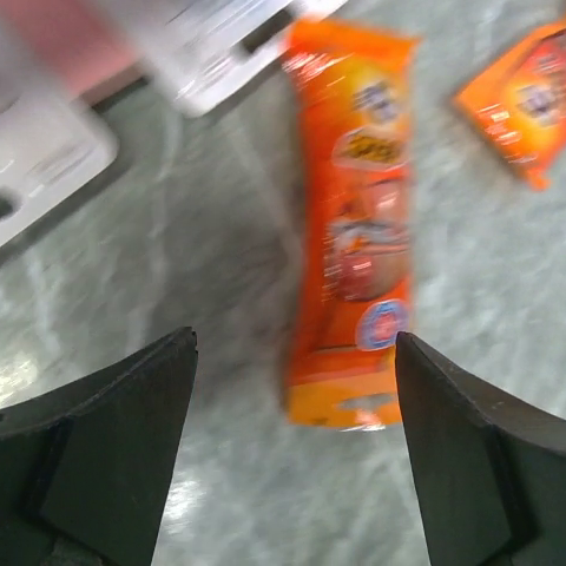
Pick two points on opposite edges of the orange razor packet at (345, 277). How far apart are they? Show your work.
Actual span ≈ 17.2 cm
Edges: (342, 426), (351, 26)
Span in pixels = √((351 - 342)² + (426 - 26)²) = 400 px
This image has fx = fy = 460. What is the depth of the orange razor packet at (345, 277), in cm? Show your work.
Depth = focal length · actual span / span in pixels = 460 · 17.2 / 400 = 19.8 cm
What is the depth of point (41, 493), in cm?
6.6
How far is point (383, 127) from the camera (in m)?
0.20
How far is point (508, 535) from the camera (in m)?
0.07
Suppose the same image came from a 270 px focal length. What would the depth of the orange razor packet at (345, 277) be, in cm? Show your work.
Depth = focal length · actual span / span in pixels = 270 · 17.2 / 400 = 11.6 cm
